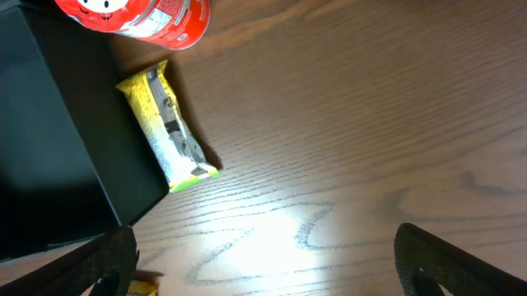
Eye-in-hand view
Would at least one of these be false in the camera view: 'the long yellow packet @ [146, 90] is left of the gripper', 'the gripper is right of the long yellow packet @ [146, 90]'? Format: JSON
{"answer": "no"}
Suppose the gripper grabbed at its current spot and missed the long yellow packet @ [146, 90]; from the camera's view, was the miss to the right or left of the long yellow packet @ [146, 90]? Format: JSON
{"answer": "right"}
